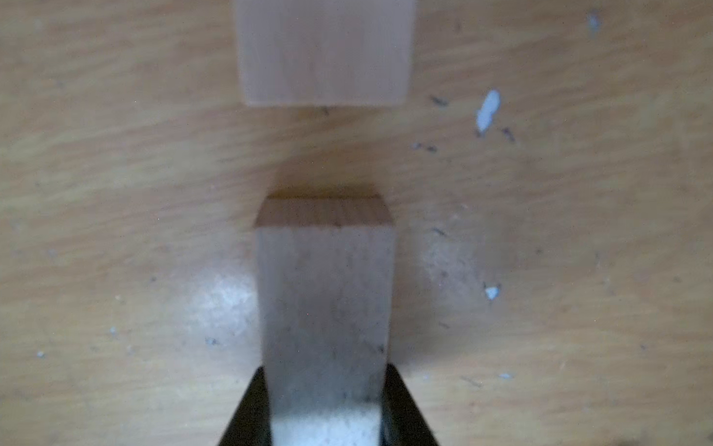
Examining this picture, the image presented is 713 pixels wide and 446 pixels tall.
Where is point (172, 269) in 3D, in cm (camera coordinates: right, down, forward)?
(-4.8, 1.1, 8.1)

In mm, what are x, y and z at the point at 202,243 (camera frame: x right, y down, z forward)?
(-39, 5, 79)

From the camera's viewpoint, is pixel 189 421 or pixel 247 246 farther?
pixel 189 421

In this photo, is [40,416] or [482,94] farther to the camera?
[40,416]

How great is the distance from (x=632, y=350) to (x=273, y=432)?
0.338 feet

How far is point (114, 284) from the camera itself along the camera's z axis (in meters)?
0.081

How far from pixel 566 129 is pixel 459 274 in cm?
3.9

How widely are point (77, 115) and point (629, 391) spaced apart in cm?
16.6

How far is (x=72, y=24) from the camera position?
0.185 ft

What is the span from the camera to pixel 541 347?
103mm

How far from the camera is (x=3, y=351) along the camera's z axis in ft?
0.283

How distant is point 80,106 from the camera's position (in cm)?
6.3

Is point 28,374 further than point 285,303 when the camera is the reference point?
Yes

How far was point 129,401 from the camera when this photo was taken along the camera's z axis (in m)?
0.098

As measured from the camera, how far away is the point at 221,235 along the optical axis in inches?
3.08

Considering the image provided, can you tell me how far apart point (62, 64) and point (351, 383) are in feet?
0.298

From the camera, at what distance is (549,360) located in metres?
0.106

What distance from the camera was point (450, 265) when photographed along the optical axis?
0.088 metres

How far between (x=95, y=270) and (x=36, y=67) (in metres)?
0.046

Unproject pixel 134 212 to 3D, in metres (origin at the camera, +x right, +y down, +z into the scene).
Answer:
(-0.054, -0.002, 0.073)

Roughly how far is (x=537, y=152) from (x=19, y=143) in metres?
0.117
